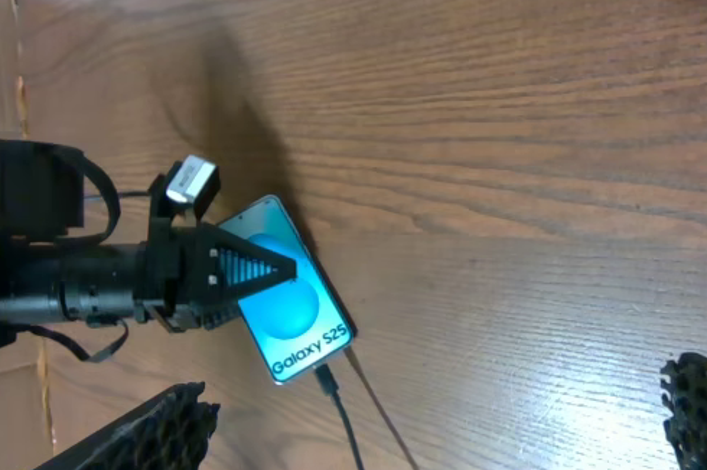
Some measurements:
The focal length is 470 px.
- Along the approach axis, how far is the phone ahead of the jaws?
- 23.9 cm
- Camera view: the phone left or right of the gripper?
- left
